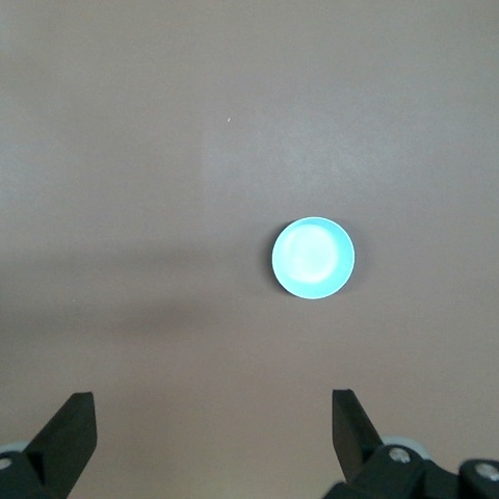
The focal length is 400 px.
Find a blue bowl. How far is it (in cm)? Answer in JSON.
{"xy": [313, 257], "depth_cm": 62.4}
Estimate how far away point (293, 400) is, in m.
0.664
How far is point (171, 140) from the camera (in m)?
0.610
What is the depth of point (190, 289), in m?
0.641
